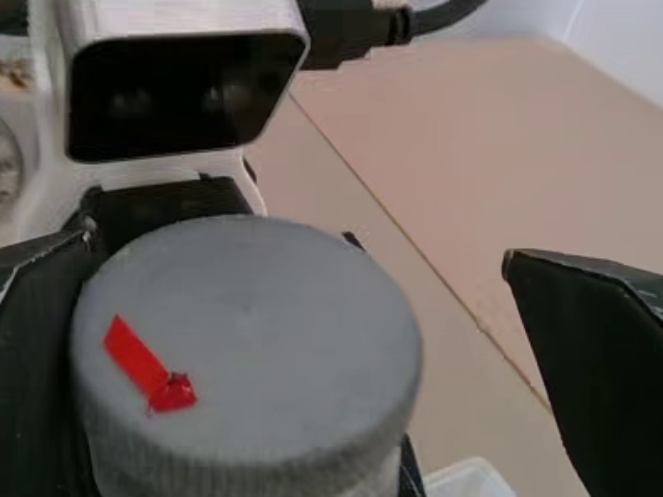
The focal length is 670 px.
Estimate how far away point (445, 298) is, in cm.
42.2
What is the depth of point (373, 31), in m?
0.132
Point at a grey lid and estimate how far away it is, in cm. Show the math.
Location: (262, 333)
Endpoints: (73, 360), (420, 360)
Span in the image = 420 − 73 = 347 px
Actual span ≈ 4.4 cm
Distance from the camera = focal length × actual span ÷ span in the image = 670 × 4.4 ÷ 347 = 8.5 cm
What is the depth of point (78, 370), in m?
0.081
